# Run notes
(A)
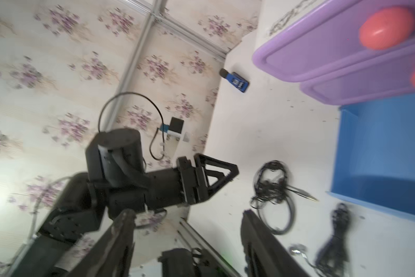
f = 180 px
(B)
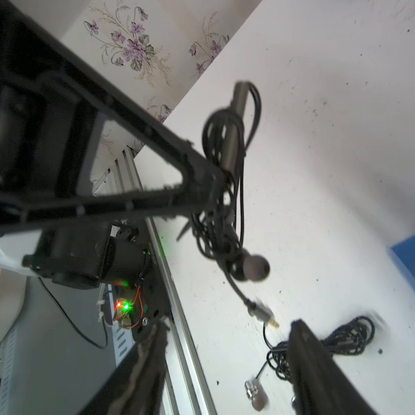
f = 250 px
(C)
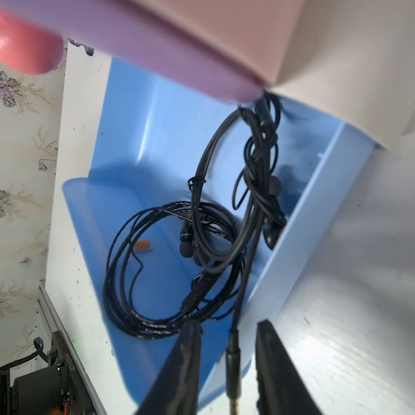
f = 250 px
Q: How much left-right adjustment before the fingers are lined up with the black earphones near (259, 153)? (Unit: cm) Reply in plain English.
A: Estimate: 1.6cm right.
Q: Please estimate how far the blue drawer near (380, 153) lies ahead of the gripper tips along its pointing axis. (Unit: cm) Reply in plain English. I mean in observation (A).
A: Something like 13.2cm.
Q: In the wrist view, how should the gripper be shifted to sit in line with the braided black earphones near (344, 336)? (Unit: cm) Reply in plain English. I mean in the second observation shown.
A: I'd say 9.9cm right and 10.2cm down.
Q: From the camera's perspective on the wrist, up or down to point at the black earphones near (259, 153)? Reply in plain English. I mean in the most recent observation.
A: In the picture, up.
